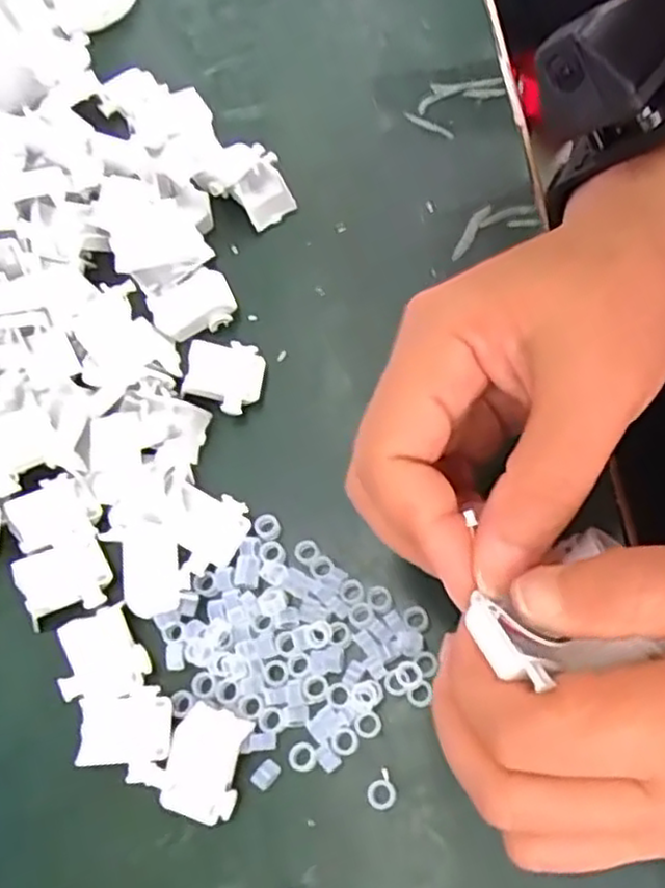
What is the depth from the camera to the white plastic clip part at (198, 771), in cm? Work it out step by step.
Opposite edges: (215, 707), (171, 812)
Physical span across the line of sight ≈ 3.7 cm
Apparent span = sqrt((215 - 171)^2 + (812 - 707)^2) = 114 px
Focal length ≈ 750 px
Distance from the camera = focal length * physical span / apparent span = 750 * 3.7 / 114 = 24.3 cm
